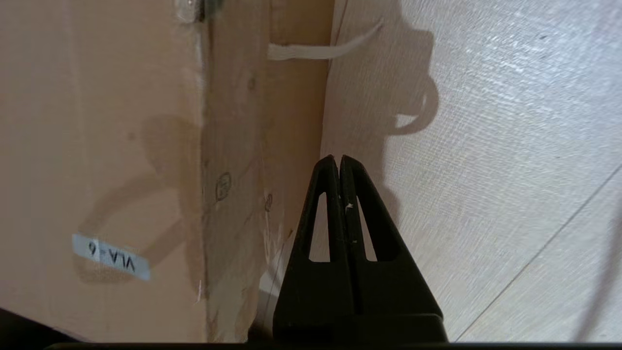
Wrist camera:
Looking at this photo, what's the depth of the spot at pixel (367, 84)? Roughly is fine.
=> Roughly 9 in from the viewpoint.
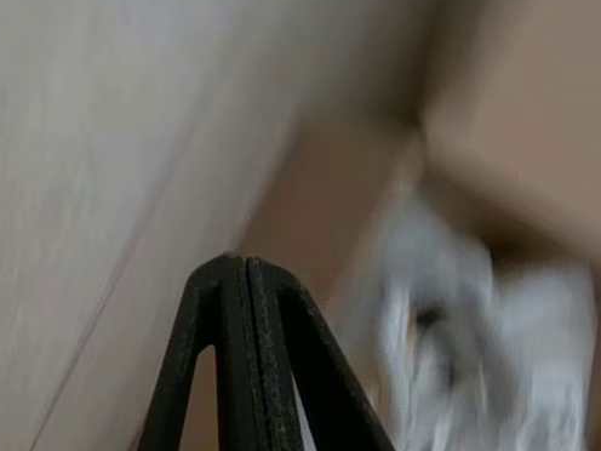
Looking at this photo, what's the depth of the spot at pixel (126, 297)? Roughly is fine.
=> Roughly 17 in from the viewpoint.
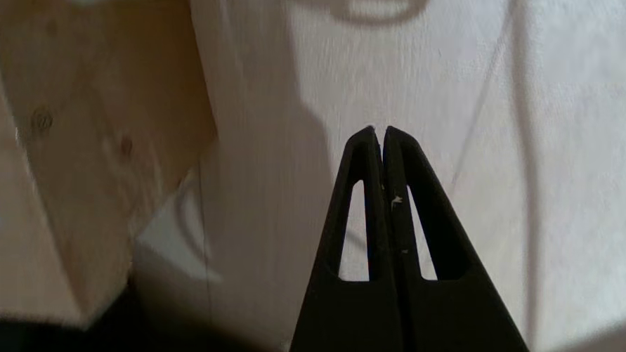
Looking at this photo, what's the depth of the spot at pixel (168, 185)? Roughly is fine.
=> Roughly 12 in from the viewpoint.
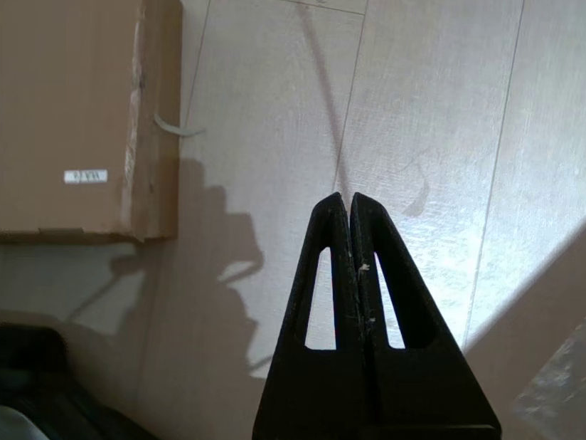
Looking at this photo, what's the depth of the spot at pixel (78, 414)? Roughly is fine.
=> Roughly 16 in from the viewpoint.
